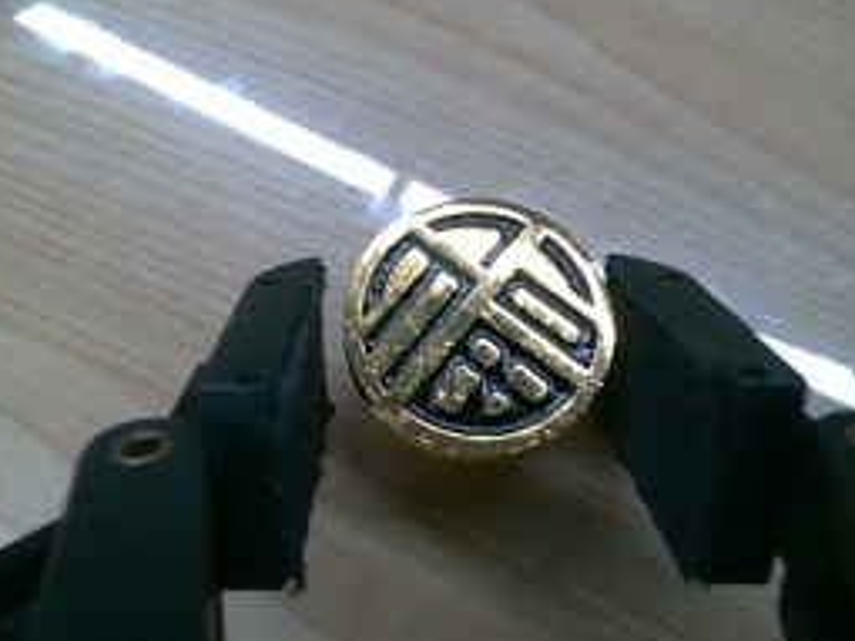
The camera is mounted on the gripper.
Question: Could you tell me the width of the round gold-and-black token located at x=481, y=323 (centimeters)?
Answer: Somewhere near 3.2cm.

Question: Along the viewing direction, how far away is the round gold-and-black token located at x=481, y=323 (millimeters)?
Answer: 87mm.

